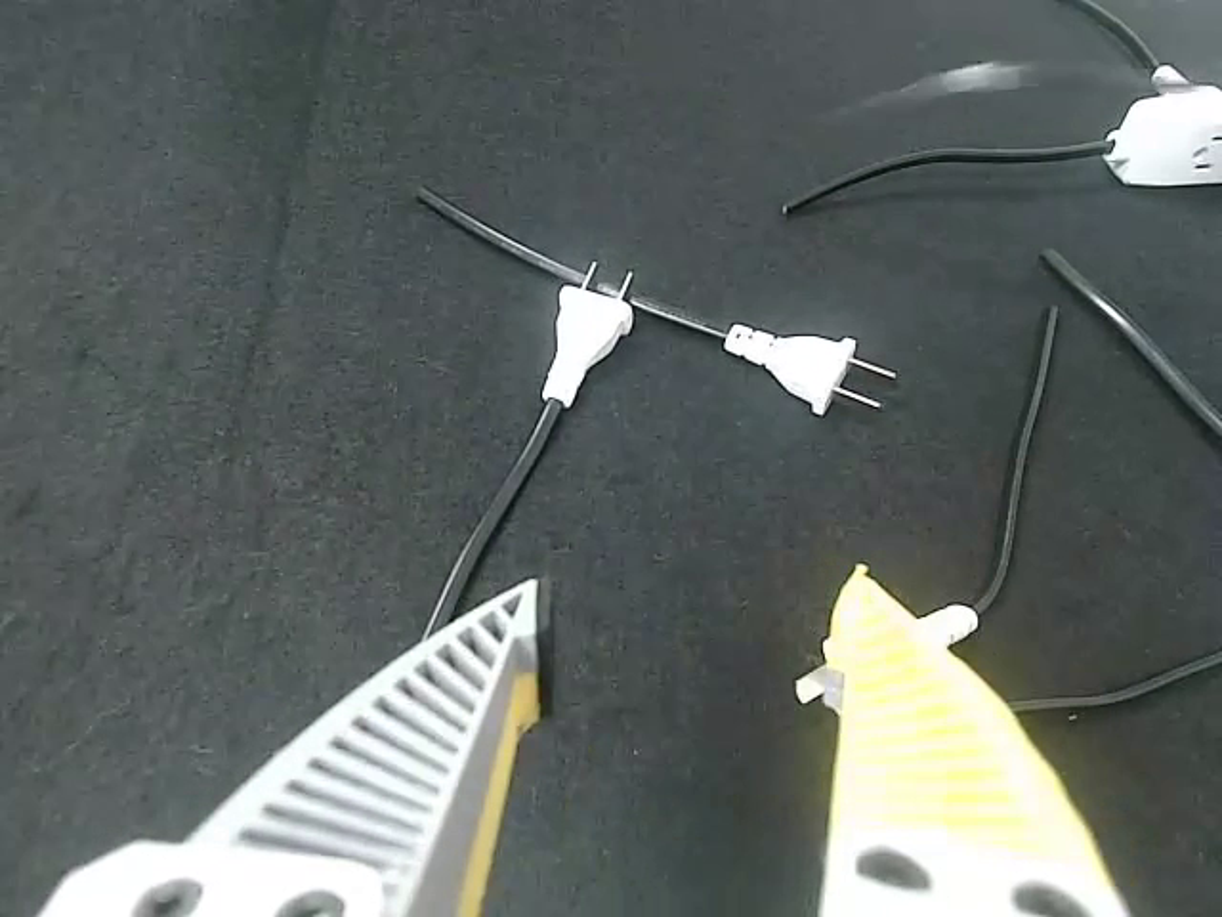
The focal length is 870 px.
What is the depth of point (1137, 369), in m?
0.28
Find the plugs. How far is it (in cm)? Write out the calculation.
Pixel: (583, 331)
Opposite edges: (555, 331), (617, 342)
Apparent size = sqrt((617 - 555)^2 + (342 - 331)^2) = 63 px
Real size ≈ 2.0 cm
Distance from the camera = focal length * real size / apparent size = 870 * 2.0 / 63 = 27.6 cm
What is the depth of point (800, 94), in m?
0.35
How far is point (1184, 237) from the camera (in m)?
0.32
